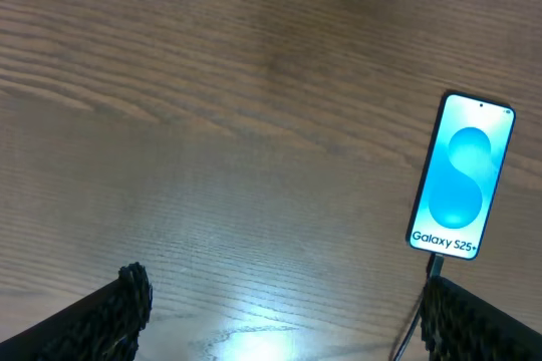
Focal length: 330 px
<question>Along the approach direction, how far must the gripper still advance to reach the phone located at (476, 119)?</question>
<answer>0.240 m.</answer>
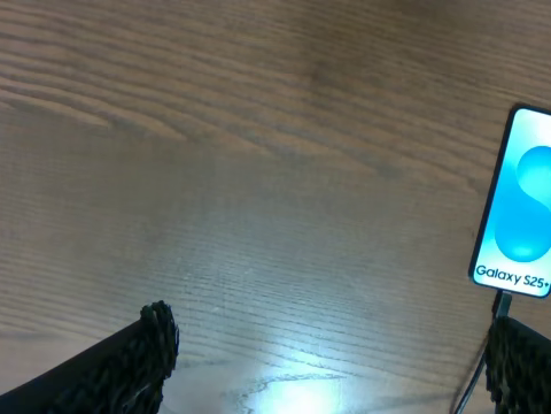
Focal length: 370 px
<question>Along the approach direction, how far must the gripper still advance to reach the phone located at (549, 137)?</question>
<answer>0.240 m.</answer>
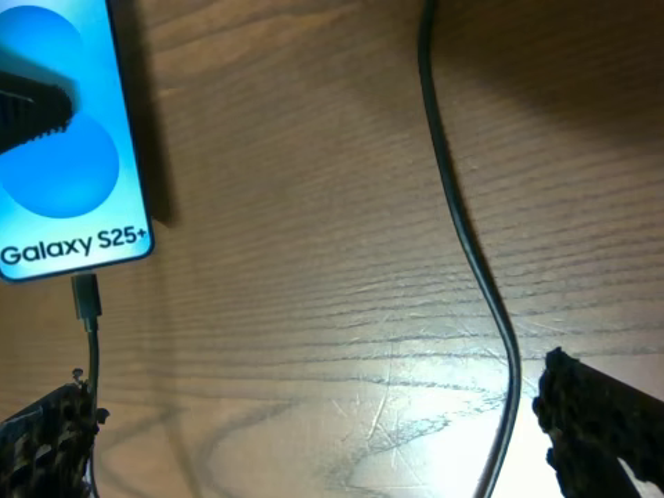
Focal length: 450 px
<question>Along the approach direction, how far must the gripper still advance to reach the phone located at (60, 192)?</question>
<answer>0.134 m.</answer>
